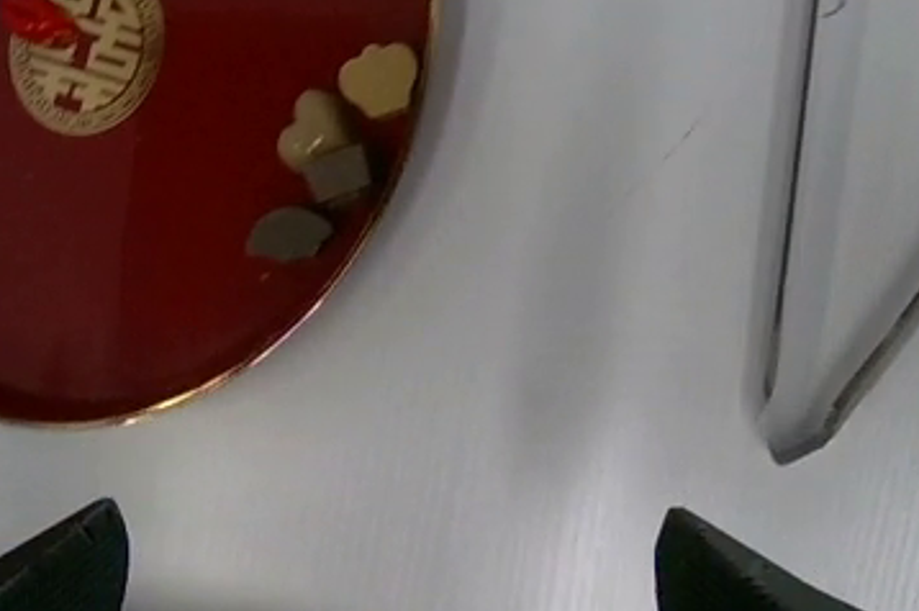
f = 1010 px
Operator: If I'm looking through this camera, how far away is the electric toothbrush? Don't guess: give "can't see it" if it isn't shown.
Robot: can't see it
